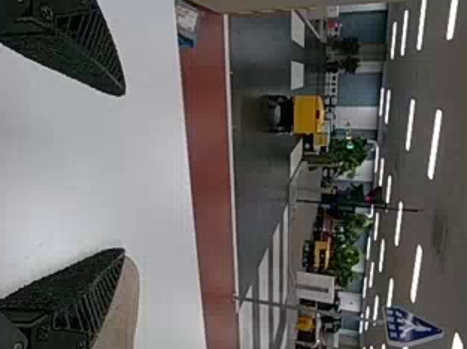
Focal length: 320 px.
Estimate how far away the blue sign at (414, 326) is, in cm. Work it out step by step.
Physical size ≈ 42.6 cm
Edges: (385, 326), (434, 326)
Size in pixels = 434 − 385 = 49 px
Distance = focal length × physical size ÷ size in pixels = 320 × 42.6 ÷ 49 = 278.2 cm
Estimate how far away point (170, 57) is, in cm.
45.7
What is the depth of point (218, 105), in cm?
296.5
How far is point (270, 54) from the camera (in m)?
4.763
